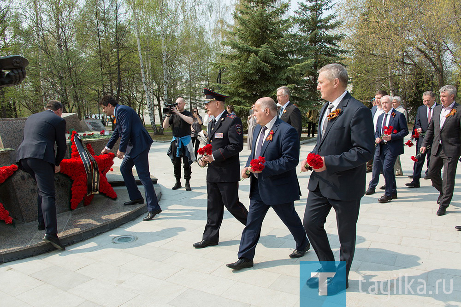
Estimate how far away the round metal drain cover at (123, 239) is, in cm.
447.9
